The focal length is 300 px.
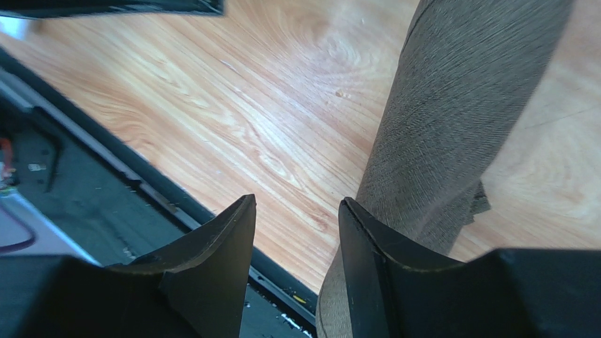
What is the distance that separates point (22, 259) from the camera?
0.035 meters

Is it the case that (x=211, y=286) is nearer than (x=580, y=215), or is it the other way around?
(x=211, y=286)

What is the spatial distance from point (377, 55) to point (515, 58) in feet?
0.228

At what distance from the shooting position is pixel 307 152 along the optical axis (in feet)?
0.710

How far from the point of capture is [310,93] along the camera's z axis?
20.3 cm

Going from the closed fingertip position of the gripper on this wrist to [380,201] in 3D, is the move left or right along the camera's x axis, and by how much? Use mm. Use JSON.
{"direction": "right", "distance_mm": 49}

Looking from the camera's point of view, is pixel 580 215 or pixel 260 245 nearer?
pixel 580 215

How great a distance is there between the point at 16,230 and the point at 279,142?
34.8 centimetres

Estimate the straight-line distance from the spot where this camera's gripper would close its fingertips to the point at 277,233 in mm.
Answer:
105

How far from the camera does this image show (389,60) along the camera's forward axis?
0.180 m

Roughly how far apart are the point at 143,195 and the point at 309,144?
0.183m

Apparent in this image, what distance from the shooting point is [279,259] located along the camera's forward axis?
25.4 cm

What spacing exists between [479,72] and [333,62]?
83mm

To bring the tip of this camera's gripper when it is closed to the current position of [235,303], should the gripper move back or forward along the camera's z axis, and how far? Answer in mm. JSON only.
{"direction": "back", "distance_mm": 44}

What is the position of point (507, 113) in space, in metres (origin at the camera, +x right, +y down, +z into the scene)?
(0.109, -0.028, 0.155)

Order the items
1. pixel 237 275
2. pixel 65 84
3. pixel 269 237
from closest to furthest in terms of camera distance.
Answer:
pixel 237 275 < pixel 269 237 < pixel 65 84

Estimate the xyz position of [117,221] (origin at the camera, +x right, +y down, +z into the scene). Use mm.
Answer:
(-187, 56, 313)

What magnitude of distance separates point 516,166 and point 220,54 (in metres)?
0.204

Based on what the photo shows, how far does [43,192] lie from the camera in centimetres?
33.6

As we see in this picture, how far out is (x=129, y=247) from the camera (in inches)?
12.31

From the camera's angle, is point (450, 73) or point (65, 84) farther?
point (65, 84)

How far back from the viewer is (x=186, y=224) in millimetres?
292

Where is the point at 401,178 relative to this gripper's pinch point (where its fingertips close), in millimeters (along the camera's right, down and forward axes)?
(59, -11, 20)

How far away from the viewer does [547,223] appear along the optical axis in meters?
0.175

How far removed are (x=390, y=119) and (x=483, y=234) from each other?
97mm

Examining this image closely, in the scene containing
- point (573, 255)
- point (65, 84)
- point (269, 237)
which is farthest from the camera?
point (65, 84)

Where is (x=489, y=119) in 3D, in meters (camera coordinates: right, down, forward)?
(0.100, -0.025, 0.155)
